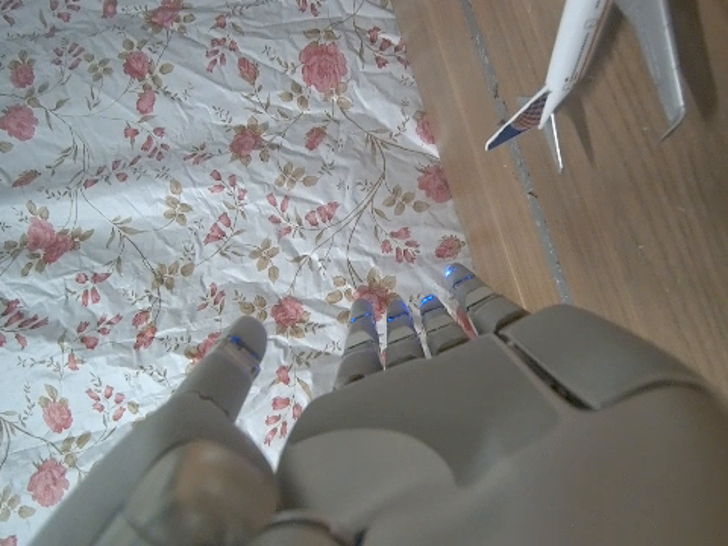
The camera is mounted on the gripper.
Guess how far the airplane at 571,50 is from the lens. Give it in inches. Approximately 5.5 inches.
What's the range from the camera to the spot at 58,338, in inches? I'd say 21.6 inches.
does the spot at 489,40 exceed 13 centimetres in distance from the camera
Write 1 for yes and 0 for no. 1
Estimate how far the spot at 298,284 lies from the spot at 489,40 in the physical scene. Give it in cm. Just about 37.8 centimetres.
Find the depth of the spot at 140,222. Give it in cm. It's about 59.2 centimetres away.
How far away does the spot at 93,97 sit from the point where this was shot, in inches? Roughly 24.9 inches.
